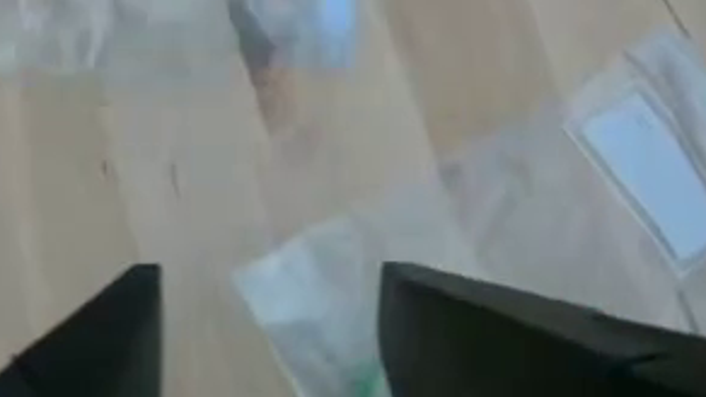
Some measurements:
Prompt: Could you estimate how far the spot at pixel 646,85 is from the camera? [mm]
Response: 250mm.

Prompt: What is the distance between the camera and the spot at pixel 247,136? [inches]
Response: 8.6in.

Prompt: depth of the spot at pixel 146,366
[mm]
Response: 84mm.

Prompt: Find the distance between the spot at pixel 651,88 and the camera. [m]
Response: 0.250m.

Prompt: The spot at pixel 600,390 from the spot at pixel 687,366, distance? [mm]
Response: 7mm.

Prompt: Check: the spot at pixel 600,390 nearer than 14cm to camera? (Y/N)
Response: Y.

